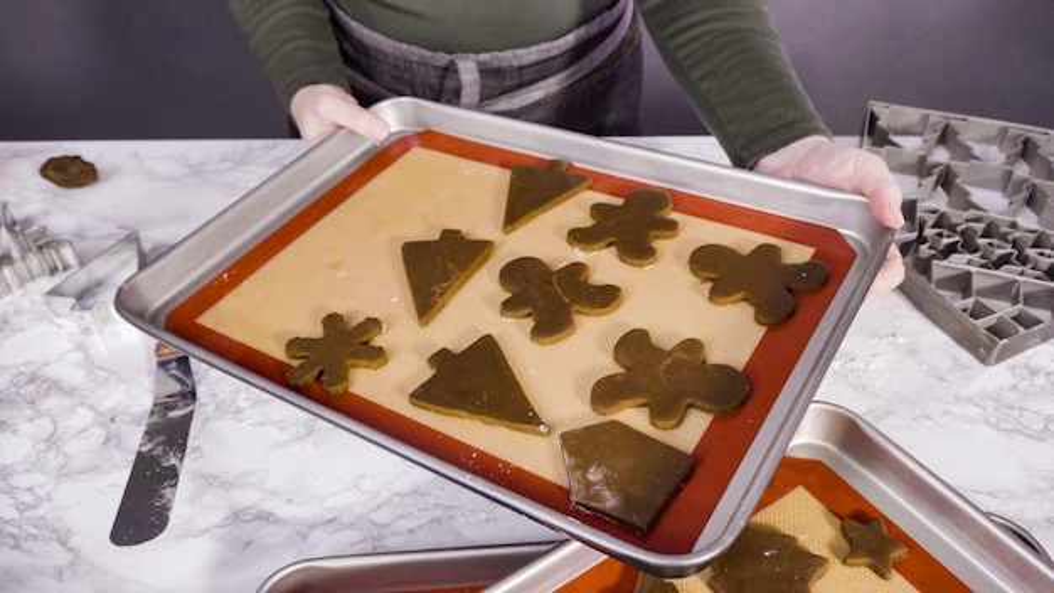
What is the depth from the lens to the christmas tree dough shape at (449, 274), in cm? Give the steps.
Edge pixels: (493, 241), (418, 322)
Physical size across the view ~ 10.4 cm
Size in pixels = sqrt((493 - 418)**2 + (322 - 241)**2) = 110 px
Focal length ~ 850 px
Depth = focal length * physical size / size in pixels = 850 * 10.4 / 110 = 80.4 cm
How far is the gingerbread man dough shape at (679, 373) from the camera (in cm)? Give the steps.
Edge pixels: (612, 356), (750, 390)
Physical size across the view ~ 11.1 cm
Size in pixels = sqrt((750 - 612)**2 + (390 - 356)**2) = 142 px
Depth = focal length * physical size / size in pixels = 850 * 11.1 / 142 = 66.4 cm
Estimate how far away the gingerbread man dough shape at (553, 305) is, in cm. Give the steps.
Edge pixels: (502, 301), (621, 301)
Physical size across the view ~ 10.7 cm
Size in pixels = 621 - 502 = 119 px
Depth = focal length * physical size / size in pixels = 850 * 10.7 / 119 = 76.4 cm
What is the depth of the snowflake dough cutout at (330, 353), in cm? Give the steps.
Edge pixels: (285, 353), (386, 353)
Physical size across the view ~ 8.6 cm
Size in pixels = 386 - 285 = 101 px
Depth = focal length * physical size / size in pixels = 850 * 8.6 / 101 = 72.4 cm
